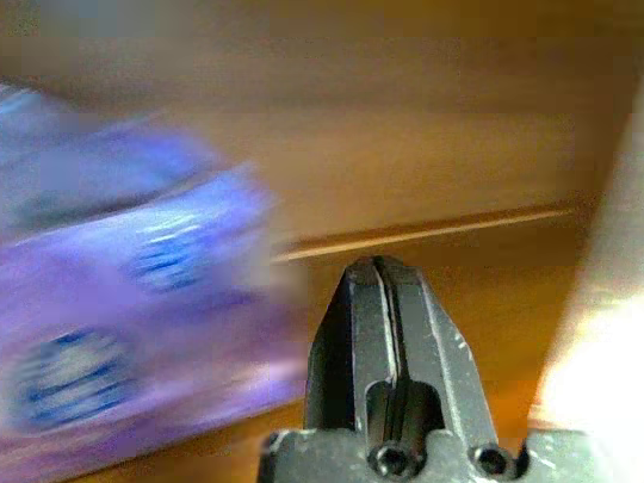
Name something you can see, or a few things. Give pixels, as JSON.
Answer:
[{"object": "purple box", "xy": [107, 317]}]

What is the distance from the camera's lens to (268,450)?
0.061m

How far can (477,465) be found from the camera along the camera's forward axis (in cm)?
5.9

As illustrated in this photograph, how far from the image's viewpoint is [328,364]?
76mm

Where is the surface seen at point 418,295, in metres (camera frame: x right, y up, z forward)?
(0.017, -0.010, 0.085)

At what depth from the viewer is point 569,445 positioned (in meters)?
0.061

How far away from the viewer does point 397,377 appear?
7.1 cm

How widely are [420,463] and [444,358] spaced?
1.8cm

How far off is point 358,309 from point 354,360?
0.037 ft

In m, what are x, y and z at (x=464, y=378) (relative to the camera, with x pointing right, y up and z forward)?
(0.022, -0.021, 0.071)

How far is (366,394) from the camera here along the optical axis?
2.69 inches

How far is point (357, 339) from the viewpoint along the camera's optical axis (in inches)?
2.98

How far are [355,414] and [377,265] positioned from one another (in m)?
0.036

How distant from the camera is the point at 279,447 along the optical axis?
60mm
